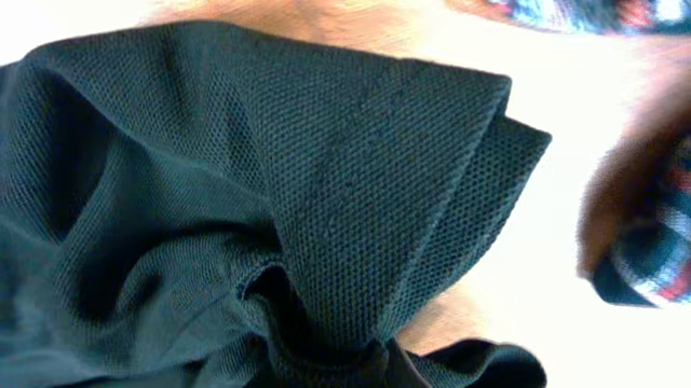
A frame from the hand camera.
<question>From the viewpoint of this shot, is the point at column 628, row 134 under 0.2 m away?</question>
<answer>yep</answer>
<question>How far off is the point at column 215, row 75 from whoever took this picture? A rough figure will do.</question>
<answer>It's 0.08 m away.</answer>
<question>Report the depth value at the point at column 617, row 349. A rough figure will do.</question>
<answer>0.18 m.</answer>
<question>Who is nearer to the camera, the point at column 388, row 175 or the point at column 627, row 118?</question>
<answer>The point at column 388, row 175, by the look of it.</answer>
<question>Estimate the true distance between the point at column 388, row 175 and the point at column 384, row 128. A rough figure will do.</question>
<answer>About 0.01 m apart.</answer>
